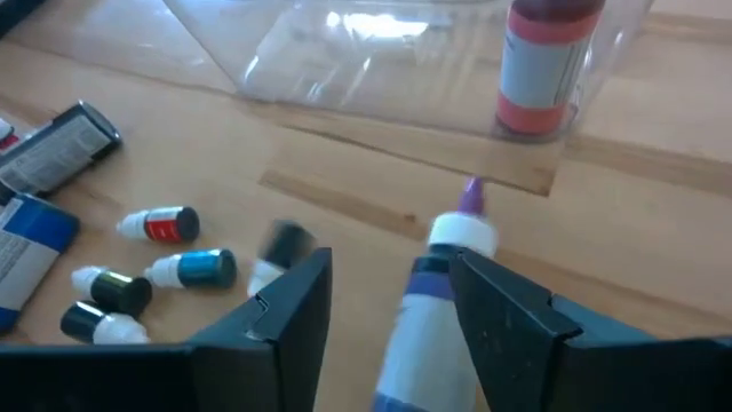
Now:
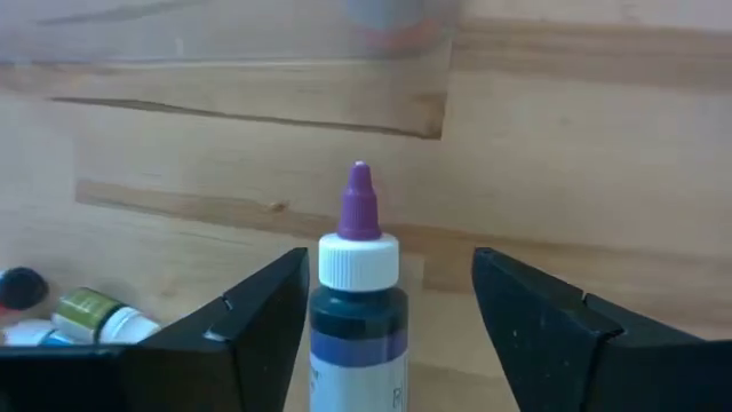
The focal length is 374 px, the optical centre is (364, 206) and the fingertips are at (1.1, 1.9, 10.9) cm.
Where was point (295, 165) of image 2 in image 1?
[431, 193]
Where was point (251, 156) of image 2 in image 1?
[399, 180]
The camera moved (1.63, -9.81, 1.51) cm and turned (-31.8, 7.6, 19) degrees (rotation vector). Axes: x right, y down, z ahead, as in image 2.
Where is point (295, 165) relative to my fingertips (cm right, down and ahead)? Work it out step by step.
In image 1: (431, 193)
Lens distortion: small
Corrected for the turn = (431, 193) rotated by (31.8, -7.6, -19) degrees = (340, -57)
Parallax in y = -57 - 165 = -222 px
Pixels from centre = -57 - 206 = -263 px
Depth = (focal length · move down - pixels from centre · move ahead) / parallax = (374 · (-9.81) - (-263) · 1.51) / (-222) = (-3668.94 - (-397.13)) / (-222) = -3271.81 / (-222) = 14.7 cm
Right of the camera = (x - centre x) · depth / focal length = (295 - 364) · 14.7 / 374 = -2.7 cm
Down from the camera = (y - centre y) · depth / focal length = (165 - 206) · 14.7 / 374 = -1.6 cm
Offset = (right, down, depth) - fingertips = (-2.7, -1.6, 14.7) - (1.1, 1.9, 10.9) = (-3.8, -3.5, 3.8) cm
Would the fingertips close on that exact spot? no
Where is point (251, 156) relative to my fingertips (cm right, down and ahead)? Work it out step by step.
In image 1: (399, 180)
Lens distortion: small
Corrected for the turn = (399, 180) rotated by (31.8, -7.6, -19) degrees = (298, -63)
Parallax in y = -63 - 156 = -219 px
Pixels from centre = -63 - 206 = -269 px
Depth = (focal length · move down - pixels from centre · move ahead) / parallax = (374 · (-9.81) - (-269) · 1.51) / (-219) = (-3668.94 - (-406.19)) / (-219) = -3262.75 / (-219) = 14.9 cm
Right of the camera = (x - centre x) · depth / focal length = (251 - 364) · 14.9 / 374 = -4.5 cm
Down from the camera = (y - centre y) · depth / focal length = (156 - 206) · 14.9 / 374 = -2.0 cm
Offset = (right, down, depth) - fingertips = (-4.5, -2.0, 14.9) - (1.1, 1.9, 10.9) = (-5.6, -3.9, 4.0) cm
Would the fingertips close on that exact spot? no
